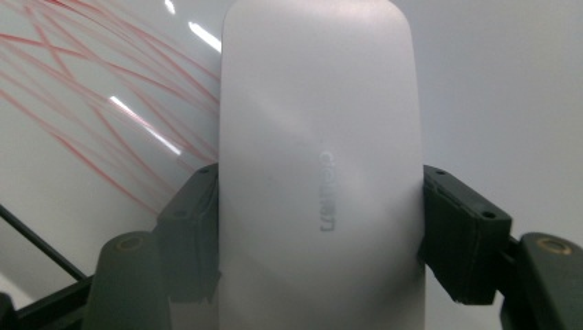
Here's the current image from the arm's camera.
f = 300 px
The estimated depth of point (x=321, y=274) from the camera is 7.9 cm.
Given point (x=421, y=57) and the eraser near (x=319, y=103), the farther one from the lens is point (x=421, y=57).
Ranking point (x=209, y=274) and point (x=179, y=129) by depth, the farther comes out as point (x=179, y=129).
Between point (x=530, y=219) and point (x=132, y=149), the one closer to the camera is point (x=132, y=149).
